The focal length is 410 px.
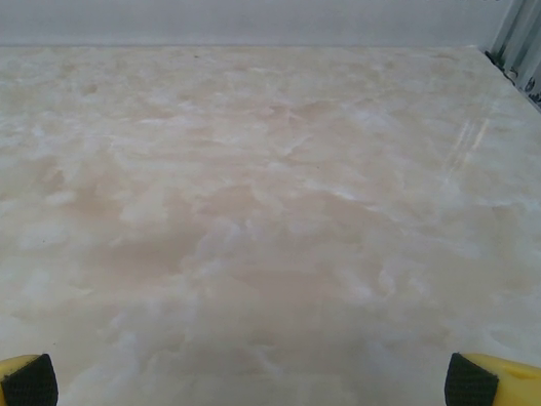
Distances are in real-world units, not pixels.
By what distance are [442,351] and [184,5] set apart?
1.262 ft

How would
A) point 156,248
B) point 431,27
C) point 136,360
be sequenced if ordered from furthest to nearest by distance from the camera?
1. point 431,27
2. point 156,248
3. point 136,360

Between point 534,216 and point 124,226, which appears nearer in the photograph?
point 124,226

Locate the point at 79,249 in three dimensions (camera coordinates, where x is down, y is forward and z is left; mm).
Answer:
(26, 215, 105)

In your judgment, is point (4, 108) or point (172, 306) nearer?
point (172, 306)

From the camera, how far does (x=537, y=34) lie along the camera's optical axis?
42.7cm

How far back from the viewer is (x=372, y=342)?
0.613ft

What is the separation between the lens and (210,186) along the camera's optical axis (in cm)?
25.7

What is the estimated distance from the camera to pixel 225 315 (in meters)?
0.192

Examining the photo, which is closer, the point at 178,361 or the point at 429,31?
the point at 178,361

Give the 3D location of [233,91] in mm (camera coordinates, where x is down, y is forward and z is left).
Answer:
(-93, 341, 31)

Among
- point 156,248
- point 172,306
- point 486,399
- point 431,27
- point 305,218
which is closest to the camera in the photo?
point 486,399

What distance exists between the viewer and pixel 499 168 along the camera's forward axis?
28.7 centimetres

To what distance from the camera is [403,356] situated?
0.183 meters

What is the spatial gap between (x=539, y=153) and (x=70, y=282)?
1.064 feet

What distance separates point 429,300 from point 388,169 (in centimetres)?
10.3

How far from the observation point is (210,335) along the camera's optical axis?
18.4cm

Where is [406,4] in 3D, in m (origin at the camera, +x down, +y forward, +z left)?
(-0.203, 0.427, -0.138)

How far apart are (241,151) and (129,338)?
0.495 feet

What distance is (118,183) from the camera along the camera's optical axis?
10.01 inches

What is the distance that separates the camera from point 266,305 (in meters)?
0.197

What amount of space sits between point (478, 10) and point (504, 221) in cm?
29.3

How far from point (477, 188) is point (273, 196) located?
0.135m
